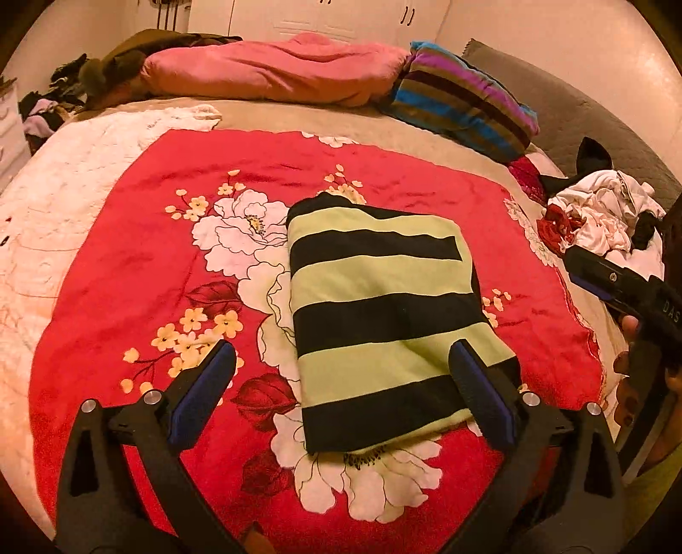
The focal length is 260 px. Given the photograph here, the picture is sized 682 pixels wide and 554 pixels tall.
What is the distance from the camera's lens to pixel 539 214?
665 millimetres

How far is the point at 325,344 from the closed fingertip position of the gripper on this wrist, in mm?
72

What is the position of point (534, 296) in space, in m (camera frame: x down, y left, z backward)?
(0.044, -0.343, -0.372)

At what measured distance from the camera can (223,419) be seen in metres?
0.178

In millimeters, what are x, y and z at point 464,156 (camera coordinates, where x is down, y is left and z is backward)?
(-383, -414, -747)

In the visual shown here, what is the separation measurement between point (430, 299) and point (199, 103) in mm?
786

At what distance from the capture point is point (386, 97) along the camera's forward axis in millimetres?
782

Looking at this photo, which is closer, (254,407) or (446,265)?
(254,407)

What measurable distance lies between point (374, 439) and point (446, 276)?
0.538 feet

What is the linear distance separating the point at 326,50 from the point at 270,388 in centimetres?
93.5

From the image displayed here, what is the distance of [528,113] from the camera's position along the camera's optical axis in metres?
0.735

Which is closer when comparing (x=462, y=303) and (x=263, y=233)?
(x=462, y=303)

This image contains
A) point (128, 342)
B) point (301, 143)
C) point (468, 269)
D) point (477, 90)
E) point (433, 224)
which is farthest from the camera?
point (477, 90)

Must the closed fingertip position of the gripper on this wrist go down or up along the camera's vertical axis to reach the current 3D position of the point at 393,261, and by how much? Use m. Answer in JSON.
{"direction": "up", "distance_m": 0.044}

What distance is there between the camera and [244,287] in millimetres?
268

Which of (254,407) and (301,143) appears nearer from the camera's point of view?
(254,407)

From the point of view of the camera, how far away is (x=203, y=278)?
0.259m

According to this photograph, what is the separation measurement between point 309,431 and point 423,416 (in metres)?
0.092

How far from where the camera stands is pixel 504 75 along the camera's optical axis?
42.78 inches

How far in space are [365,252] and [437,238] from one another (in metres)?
0.099

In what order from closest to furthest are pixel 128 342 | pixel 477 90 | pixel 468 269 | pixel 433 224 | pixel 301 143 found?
pixel 128 342, pixel 468 269, pixel 433 224, pixel 301 143, pixel 477 90

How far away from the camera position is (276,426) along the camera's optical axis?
0.187 m

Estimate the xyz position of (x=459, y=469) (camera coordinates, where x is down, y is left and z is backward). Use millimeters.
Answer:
(192, -115, -180)

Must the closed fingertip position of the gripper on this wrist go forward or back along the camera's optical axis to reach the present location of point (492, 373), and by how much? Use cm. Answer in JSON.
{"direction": "back", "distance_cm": 5.3}

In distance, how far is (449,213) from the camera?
0.446 meters

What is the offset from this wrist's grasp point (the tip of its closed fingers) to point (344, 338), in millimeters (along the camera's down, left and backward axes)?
(19, -3, -73)

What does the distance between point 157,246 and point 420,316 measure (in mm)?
301
